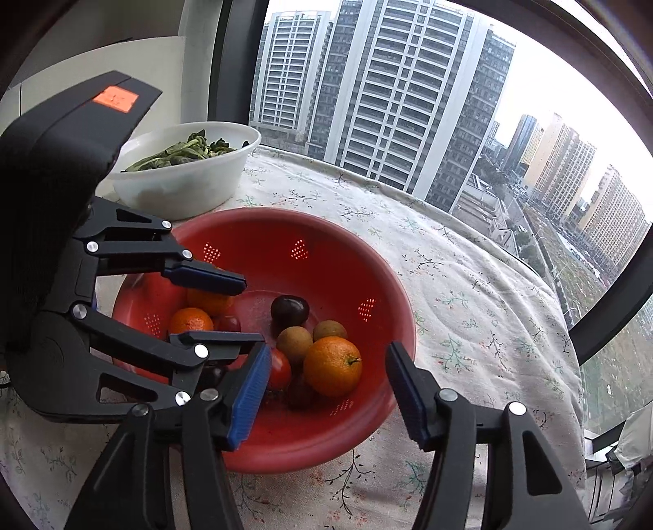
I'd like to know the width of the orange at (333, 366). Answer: about 3.6 centimeters
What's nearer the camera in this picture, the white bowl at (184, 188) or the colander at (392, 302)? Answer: the colander
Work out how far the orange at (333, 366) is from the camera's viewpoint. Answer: about 14.2 centimeters
